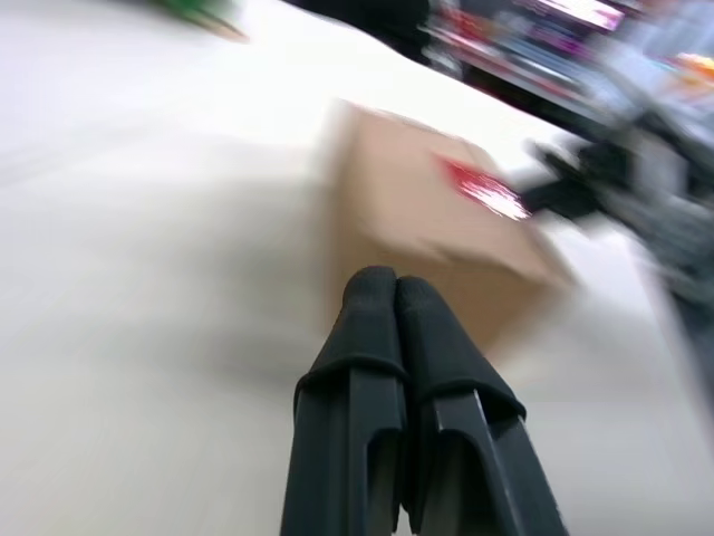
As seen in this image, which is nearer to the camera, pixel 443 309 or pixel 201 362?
pixel 443 309

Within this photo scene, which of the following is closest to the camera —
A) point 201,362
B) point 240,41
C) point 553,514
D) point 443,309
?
point 553,514

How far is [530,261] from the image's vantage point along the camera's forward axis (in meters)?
0.18

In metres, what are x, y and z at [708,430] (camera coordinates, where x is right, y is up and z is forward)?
(0.213, -0.097, 0.262)

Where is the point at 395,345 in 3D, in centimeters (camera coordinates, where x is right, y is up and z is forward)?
(0.6, -1.2, 6.8)

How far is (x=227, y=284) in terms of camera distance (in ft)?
0.69

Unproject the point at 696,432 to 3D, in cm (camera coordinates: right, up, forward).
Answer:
(20.0, -9.6, 25.5)

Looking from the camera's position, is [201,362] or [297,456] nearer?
[297,456]

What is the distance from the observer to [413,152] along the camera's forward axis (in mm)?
239

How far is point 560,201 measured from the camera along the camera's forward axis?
0.25 meters

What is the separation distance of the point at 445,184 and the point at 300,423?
0.18 meters

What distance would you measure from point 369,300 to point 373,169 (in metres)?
0.14

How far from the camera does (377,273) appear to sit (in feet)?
0.31

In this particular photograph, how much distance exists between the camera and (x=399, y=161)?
0.732ft

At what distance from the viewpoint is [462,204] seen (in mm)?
207

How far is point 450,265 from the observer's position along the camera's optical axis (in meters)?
0.17

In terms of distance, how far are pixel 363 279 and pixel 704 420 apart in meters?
0.29

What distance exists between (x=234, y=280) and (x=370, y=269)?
135 mm

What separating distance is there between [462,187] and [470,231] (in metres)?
0.05

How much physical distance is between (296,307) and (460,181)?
10.7 cm

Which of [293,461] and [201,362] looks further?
[201,362]

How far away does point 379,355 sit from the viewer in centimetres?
6.4

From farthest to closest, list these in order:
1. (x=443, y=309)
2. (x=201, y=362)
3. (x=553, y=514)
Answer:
(x=201, y=362), (x=443, y=309), (x=553, y=514)
